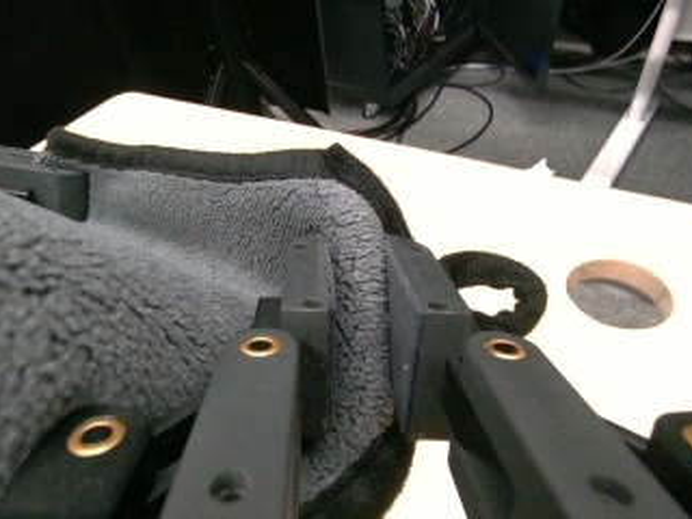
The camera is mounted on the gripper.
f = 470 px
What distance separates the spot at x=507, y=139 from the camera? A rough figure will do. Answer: 1422 mm
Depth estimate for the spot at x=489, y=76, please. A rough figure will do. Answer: 1702 mm
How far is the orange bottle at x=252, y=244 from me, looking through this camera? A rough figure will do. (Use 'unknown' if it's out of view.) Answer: unknown
